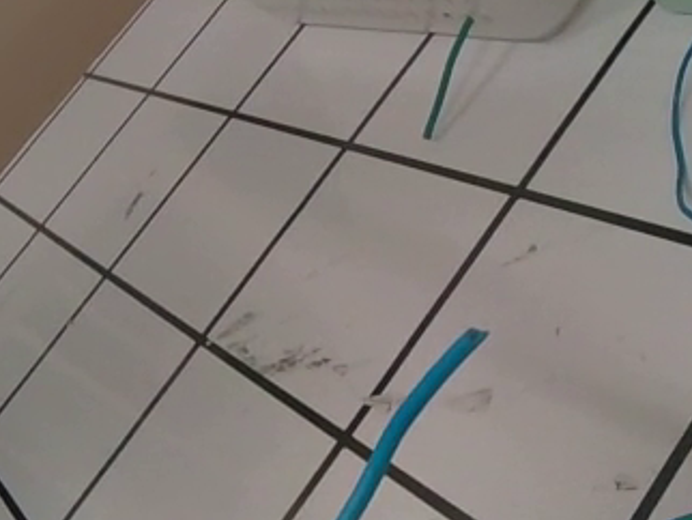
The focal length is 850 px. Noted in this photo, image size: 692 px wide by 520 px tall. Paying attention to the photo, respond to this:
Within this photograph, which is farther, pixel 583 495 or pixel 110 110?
pixel 110 110

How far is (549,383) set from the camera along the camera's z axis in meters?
0.23

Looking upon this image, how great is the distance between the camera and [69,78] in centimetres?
66.2

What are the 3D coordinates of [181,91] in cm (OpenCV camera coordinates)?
(-9.0, -9.2, 49.4)

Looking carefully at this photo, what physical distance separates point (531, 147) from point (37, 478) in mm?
239

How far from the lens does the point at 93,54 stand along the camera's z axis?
2.187ft

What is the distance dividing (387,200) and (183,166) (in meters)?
0.15

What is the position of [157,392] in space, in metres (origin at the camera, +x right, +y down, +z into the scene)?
(-0.074, 0.053, 0.341)

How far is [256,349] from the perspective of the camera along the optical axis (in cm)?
32.0

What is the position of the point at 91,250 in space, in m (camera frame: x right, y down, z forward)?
(-0.127, -0.004, 0.447)

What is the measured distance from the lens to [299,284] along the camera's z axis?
32.7 centimetres

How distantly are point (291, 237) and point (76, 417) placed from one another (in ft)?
0.39

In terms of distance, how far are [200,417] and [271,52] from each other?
0.702 ft

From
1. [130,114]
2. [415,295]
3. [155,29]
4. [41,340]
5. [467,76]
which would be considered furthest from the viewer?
[155,29]

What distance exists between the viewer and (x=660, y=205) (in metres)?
0.24

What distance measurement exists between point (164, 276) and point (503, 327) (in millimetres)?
188

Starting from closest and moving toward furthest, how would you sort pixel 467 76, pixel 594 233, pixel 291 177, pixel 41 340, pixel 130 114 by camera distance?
pixel 594 233, pixel 467 76, pixel 291 177, pixel 41 340, pixel 130 114

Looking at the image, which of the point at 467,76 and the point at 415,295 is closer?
the point at 415,295

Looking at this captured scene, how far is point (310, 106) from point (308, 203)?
0.214 feet

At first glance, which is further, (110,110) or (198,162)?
(110,110)

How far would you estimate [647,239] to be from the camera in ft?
0.79

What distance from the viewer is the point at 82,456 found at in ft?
1.14

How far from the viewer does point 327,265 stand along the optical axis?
32.4 centimetres
